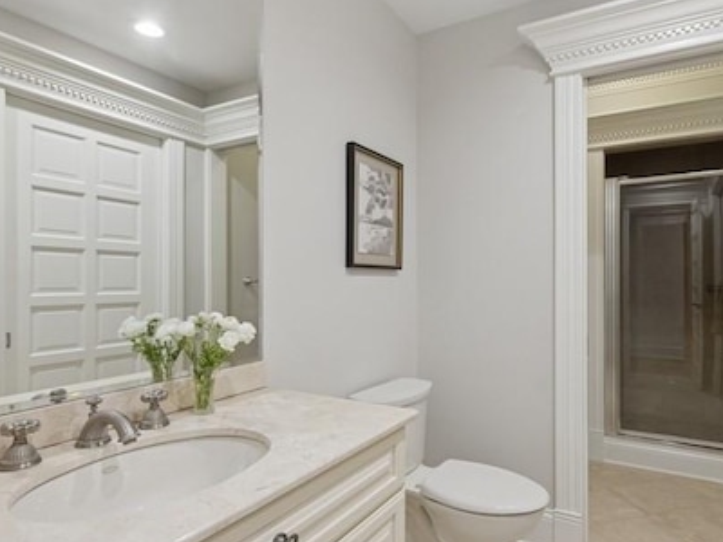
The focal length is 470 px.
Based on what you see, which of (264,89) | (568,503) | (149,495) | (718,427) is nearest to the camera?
(149,495)

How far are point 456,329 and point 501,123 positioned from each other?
3.42 feet

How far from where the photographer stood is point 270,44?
170 cm

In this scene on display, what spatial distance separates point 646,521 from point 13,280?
8.95 ft

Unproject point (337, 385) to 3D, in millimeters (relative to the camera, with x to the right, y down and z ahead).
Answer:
(-88, 476, 1943)

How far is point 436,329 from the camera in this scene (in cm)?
242

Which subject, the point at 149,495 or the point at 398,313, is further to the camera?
the point at 398,313

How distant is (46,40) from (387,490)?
1.35m

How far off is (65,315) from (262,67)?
982 mm

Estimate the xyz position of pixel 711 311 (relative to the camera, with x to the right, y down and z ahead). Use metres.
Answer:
(2.23, 0.26, 2.73)

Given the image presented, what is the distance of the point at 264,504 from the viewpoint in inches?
33.0

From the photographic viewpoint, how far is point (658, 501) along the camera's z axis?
2366 mm

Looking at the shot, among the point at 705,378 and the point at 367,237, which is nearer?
the point at 367,237

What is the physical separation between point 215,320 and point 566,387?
1.50 metres

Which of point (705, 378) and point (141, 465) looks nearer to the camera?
point (141, 465)

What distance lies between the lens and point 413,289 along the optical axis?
2466mm

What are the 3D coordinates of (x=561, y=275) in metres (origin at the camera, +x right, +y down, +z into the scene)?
(0.90, 0.02, 2.00)

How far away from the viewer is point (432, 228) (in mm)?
2441

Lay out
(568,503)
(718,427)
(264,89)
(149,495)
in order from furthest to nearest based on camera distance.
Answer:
(718,427), (568,503), (264,89), (149,495)

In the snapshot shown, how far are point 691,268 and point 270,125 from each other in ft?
8.93

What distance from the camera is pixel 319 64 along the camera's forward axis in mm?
1907

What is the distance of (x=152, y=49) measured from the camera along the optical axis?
4.58 ft

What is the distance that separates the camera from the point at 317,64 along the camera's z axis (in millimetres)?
1898
